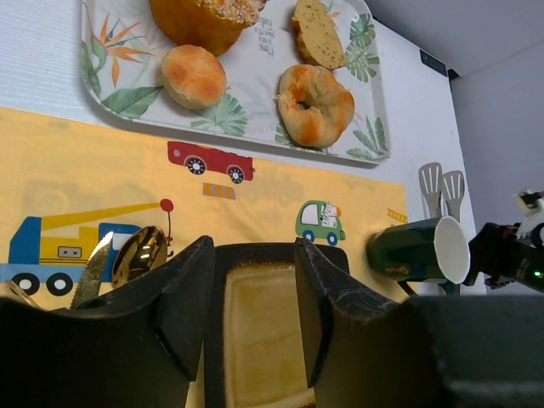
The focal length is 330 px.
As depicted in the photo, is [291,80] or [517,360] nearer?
[517,360]

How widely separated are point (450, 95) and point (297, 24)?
0.486m

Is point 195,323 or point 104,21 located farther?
point 104,21

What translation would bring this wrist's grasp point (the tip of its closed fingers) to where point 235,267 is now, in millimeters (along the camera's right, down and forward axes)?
(-25, 44, 187)

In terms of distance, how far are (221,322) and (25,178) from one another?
0.681ft

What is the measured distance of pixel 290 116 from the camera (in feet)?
1.370

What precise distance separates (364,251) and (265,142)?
218 millimetres

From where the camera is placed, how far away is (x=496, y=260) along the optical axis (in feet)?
1.601

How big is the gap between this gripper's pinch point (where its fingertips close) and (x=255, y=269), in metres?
0.212

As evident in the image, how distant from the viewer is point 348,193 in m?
0.485

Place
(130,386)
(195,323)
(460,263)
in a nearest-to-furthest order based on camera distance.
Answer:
(130,386), (195,323), (460,263)

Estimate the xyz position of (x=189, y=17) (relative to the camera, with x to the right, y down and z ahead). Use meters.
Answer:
(-0.074, -0.185, 0.323)

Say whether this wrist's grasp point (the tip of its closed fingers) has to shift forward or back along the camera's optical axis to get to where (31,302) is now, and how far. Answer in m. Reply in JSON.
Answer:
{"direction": "forward", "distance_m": 0.102}

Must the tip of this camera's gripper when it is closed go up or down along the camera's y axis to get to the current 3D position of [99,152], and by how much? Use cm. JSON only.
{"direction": "up", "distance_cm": 6.6}

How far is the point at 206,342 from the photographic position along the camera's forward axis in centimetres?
30.4

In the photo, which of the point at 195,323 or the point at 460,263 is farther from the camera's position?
the point at 460,263

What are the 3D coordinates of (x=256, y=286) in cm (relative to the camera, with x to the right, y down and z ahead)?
(-1.0, 8.5, 36.1)

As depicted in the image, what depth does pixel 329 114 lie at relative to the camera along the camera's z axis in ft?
1.396

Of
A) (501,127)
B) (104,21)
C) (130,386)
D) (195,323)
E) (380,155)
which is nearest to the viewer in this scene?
(130,386)

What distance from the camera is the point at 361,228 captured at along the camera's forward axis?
48.7 centimetres

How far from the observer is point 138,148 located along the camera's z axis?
0.321 metres

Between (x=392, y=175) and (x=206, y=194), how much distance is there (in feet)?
1.133

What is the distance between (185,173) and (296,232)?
0.154 metres

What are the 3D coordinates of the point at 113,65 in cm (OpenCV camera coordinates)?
(-14.7, -13.7, 32.0)

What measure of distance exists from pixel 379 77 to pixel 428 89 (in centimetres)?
19.8

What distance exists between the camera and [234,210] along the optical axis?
369 mm

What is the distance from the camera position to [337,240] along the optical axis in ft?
1.490
